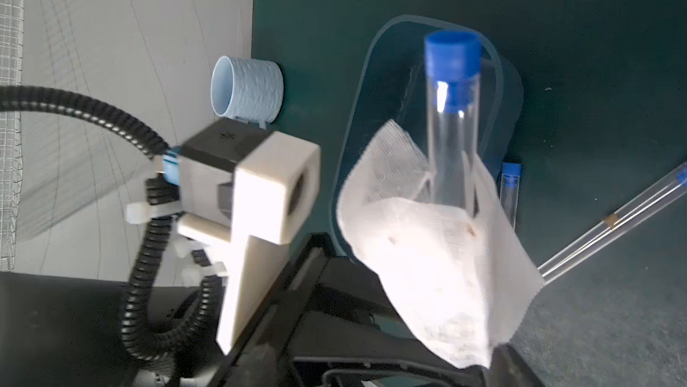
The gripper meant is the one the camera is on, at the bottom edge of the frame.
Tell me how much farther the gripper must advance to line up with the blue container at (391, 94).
13.7 in
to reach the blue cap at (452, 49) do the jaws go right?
Yes
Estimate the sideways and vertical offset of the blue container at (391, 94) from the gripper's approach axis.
Right by 0.4 in, then down by 1.9 in
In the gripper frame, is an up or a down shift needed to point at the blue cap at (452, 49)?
Up
